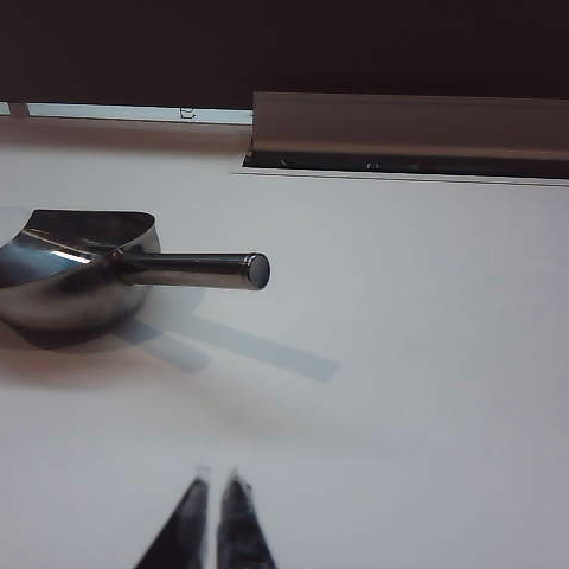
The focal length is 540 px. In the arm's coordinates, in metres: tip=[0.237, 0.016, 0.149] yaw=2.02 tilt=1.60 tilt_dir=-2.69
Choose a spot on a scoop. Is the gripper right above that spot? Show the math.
Scoop: pixel (76, 269)
Spot straight below the gripper: below the picture
Error right in the picture ≈ -0.104 m
Error up in the picture ≈ 0.199 m
Picture right, in the arm's axes = (cos(yaw), sin(yaw)) = (cos(2.02), sin(2.02)) = (-0.434, 0.901)
Picture up, in the arm's axes = (-sin(yaw), cos(yaw)) = (-0.901, -0.434)
Move = error right × picture right + error up × picture up = -0.104 × (-0.434, 0.901) + 0.199 × (-0.901, -0.434) = (-0.134, -0.180) m
Goal = tip + move = (0.237, 0.016) + (-0.134, -0.180) = (0.103, -0.164) m
Length of the move = √((-0.134)² + (-0.180)²) = 0.224 m
Lined up (within 0.02 m)? 0.224 ≥ 0.02, so no
